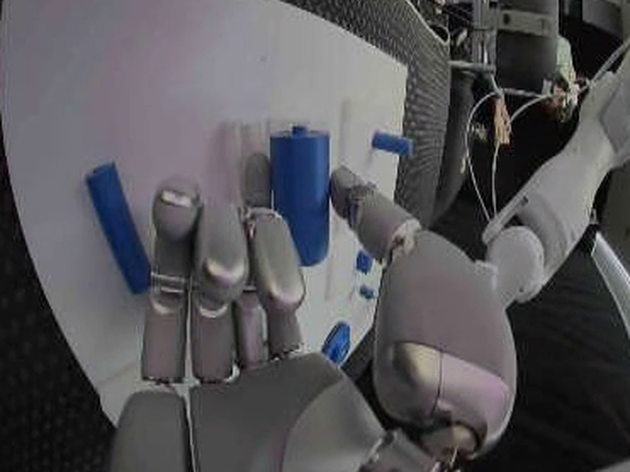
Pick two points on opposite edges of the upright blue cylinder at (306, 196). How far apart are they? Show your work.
Actual size ≈ 3.2 cm
Edges: (272, 196), (328, 196)
Size in the image = 328 - 272 = 56 px
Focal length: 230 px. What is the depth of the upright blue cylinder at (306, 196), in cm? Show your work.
Depth = focal length × actual size / size in the image = 230 × 3.2 / 56 = 13.1 cm
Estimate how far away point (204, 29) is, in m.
0.096
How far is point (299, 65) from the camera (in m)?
0.146
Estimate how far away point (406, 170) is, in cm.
36.3
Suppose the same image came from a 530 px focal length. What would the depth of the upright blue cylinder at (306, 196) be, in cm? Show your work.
Depth = focal length × actual size / size in the image = 530 × 3.2 / 56 = 30.3 cm
